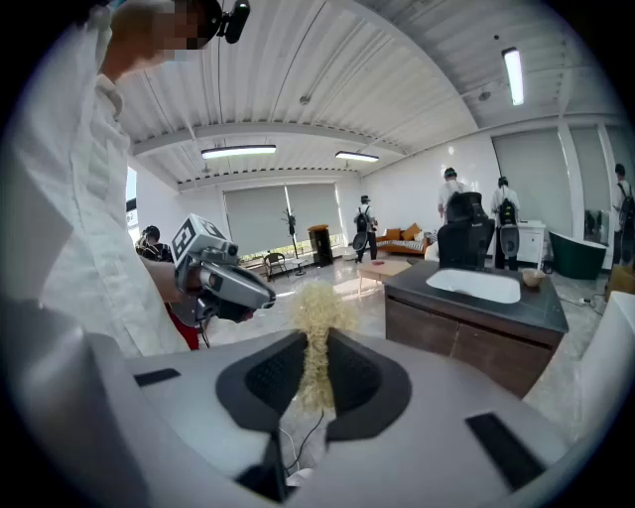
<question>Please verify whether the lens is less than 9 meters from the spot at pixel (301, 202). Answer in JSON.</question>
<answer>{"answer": true}</answer>
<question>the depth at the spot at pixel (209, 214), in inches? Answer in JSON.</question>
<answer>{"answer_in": 120.9}</answer>
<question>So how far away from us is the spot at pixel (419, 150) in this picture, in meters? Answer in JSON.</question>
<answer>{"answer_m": 2.836}</answer>
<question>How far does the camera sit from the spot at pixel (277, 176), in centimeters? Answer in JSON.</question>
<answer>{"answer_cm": 362.4}</answer>
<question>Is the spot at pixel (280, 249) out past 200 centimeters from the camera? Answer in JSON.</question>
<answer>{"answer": true}</answer>
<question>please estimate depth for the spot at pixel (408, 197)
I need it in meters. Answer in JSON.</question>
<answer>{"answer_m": 3.542}</answer>
